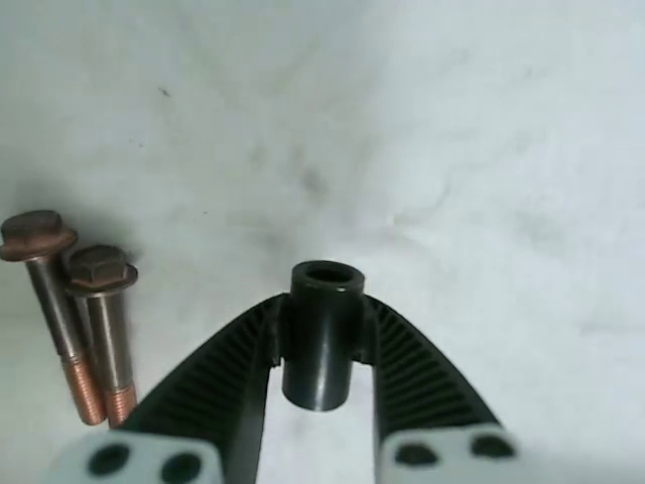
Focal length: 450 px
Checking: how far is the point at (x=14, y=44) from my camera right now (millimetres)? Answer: 127 millimetres
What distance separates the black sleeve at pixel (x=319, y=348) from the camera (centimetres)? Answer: 12.2 centimetres
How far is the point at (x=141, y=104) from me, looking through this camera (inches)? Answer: 5.3 inches
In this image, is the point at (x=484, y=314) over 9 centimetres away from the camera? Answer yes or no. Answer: yes
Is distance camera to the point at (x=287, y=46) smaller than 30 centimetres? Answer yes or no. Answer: yes
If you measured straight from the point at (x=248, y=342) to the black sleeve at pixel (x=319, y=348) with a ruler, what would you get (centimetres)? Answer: 2.1 centimetres
